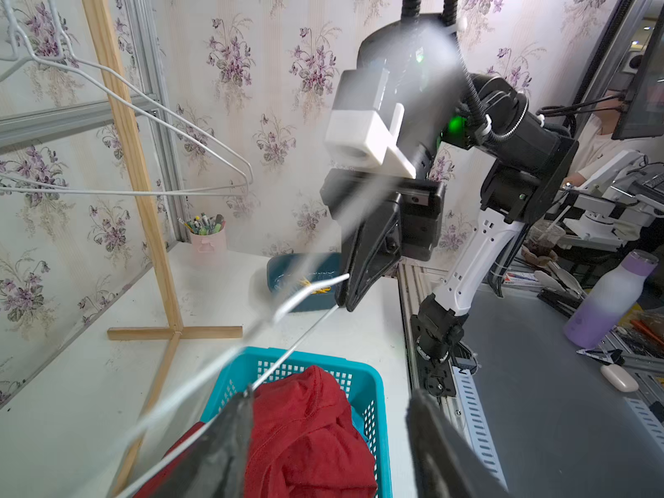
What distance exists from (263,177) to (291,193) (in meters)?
0.09

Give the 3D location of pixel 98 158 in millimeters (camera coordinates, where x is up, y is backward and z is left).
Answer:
(192, -626, 528)

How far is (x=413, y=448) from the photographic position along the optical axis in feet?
0.30

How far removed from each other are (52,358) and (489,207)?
2.885 ft

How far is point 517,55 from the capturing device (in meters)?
0.61

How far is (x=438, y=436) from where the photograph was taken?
7.1cm

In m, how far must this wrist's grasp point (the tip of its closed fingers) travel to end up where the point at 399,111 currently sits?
0.15

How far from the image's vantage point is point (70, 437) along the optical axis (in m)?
0.45

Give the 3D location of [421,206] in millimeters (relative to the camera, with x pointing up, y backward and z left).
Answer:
(31, -217, -70)

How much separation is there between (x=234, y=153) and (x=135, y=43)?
312 millimetres

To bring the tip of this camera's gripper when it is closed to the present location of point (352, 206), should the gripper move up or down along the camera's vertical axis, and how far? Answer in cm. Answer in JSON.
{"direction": "up", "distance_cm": 8.1}

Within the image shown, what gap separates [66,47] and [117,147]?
193 millimetres

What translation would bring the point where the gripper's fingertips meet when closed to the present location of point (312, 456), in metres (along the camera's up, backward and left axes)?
(-0.164, -0.213, 0.021)

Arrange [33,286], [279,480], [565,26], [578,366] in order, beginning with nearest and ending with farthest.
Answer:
[279,480] → [33,286] → [565,26] → [578,366]

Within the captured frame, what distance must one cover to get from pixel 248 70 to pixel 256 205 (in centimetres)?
34.6

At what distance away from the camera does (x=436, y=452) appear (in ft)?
0.24

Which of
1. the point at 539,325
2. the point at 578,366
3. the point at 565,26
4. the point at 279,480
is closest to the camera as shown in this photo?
the point at 279,480

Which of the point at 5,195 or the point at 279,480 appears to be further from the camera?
the point at 5,195

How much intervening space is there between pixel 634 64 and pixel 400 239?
2.374 ft

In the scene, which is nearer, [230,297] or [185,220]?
[230,297]

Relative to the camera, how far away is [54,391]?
49.8cm

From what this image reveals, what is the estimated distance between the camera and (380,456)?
0.38 meters

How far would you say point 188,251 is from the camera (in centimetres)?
86.0

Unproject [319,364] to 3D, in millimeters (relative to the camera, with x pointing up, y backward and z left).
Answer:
(-184, -477, 21)

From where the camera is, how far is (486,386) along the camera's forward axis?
0.59 m

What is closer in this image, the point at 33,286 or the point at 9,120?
the point at 9,120

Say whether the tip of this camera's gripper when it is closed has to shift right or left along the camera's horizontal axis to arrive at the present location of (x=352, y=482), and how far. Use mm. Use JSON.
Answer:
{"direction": "right", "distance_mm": 23}
